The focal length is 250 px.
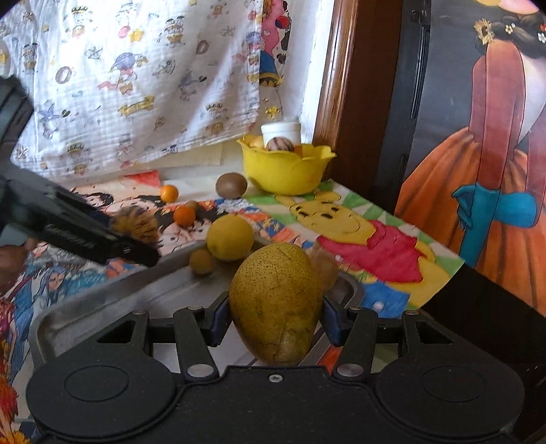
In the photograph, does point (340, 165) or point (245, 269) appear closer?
point (245, 269)

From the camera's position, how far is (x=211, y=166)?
1.920 ft

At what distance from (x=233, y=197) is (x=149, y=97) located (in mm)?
258

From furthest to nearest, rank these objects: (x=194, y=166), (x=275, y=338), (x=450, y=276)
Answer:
1. (x=194, y=166)
2. (x=450, y=276)
3. (x=275, y=338)

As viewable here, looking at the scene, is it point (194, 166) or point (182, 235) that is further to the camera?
point (194, 166)

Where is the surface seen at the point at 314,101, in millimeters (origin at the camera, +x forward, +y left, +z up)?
(603, -101, 349)

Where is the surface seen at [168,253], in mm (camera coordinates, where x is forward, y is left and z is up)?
(280, 125, -22)

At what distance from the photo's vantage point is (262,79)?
534 millimetres

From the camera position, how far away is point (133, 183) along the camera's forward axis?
47.3 cm

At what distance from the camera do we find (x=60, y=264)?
8.98 inches

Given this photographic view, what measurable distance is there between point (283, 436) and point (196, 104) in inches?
22.10

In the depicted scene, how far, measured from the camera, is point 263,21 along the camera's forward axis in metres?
0.450

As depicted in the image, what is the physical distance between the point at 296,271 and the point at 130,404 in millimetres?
91

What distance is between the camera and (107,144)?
386mm

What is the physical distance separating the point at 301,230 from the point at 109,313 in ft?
0.955

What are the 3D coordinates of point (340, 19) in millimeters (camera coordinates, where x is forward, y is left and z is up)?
(446, -160, 530)

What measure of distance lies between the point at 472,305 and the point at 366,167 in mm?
513

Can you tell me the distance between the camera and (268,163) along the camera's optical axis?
46.5 centimetres

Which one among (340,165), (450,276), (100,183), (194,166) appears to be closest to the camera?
(450,276)

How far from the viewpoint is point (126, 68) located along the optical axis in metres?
0.329

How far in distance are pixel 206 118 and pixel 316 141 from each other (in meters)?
0.284

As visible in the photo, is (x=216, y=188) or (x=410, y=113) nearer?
(x=216, y=188)

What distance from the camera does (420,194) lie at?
639 mm
